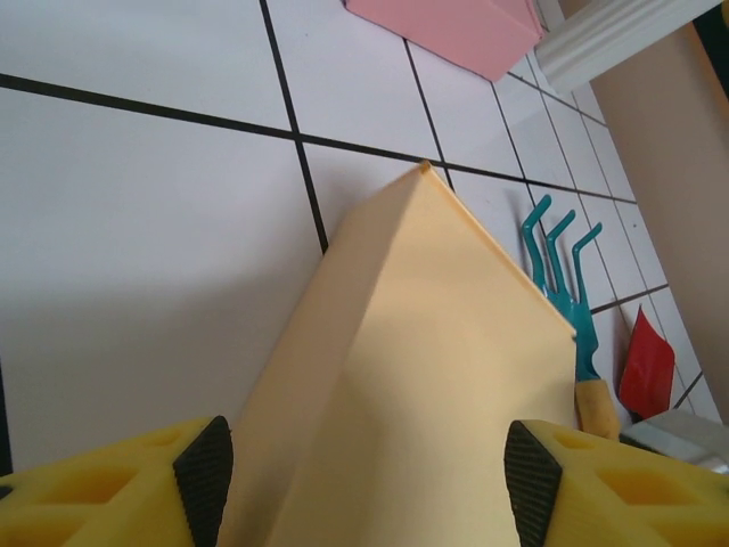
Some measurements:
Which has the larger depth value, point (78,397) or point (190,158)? point (190,158)
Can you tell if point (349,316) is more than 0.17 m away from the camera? No
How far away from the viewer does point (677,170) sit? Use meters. 0.526
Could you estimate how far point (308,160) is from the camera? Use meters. 0.175
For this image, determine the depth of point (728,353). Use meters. 0.502
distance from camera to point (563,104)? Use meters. 0.440
